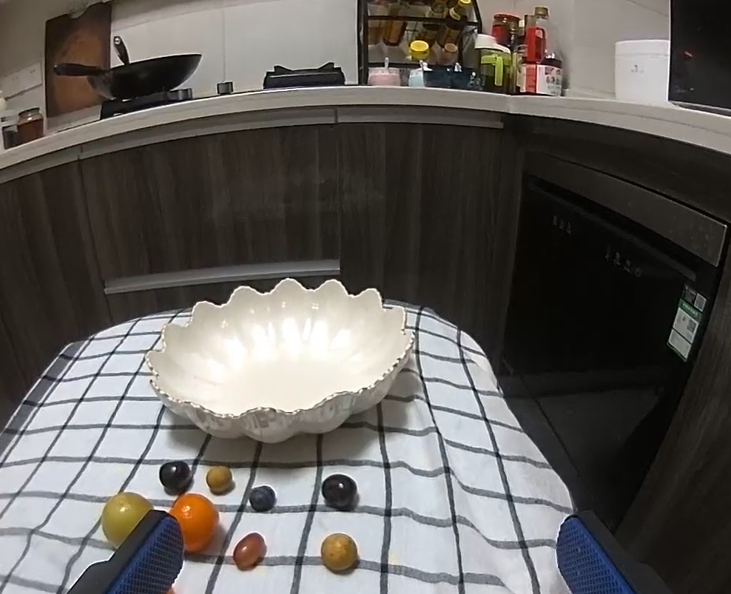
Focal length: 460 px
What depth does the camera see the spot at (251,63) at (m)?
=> about 1.322 m
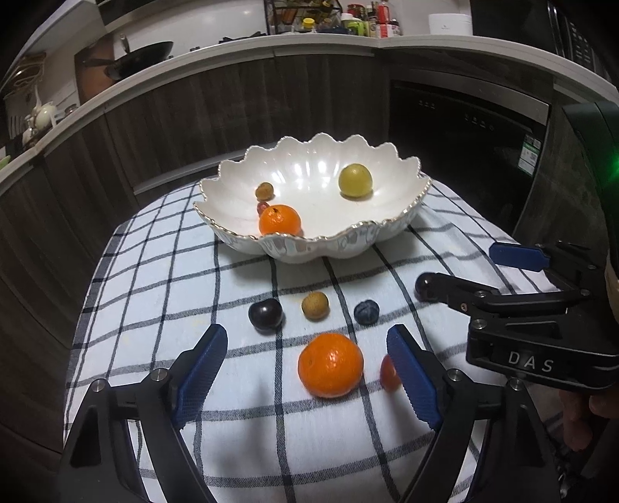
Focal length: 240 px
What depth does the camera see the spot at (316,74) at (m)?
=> about 0.607 m
